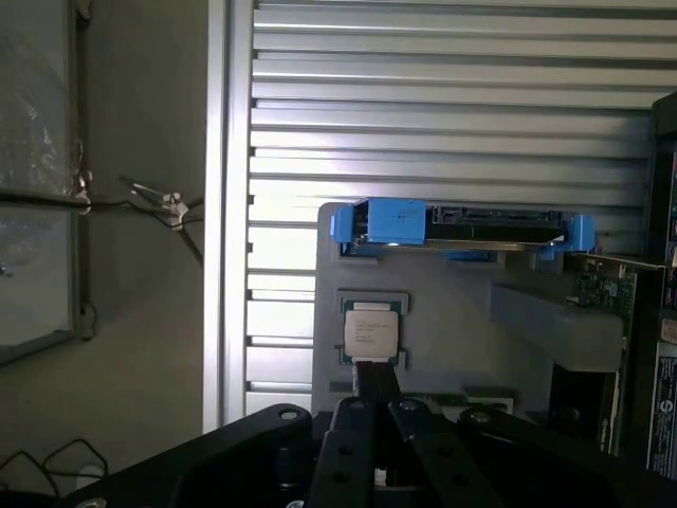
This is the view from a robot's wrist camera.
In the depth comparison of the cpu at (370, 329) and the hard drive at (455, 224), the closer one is the hard drive.
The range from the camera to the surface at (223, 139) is fourteen inches.
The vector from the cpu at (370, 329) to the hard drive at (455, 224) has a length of six inches.
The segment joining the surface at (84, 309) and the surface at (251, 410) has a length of forty inches.
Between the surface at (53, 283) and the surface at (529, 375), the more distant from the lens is the surface at (53, 283).
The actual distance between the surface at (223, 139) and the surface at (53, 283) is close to thirty-eight inches.
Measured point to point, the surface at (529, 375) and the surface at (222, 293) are ten inches apart.
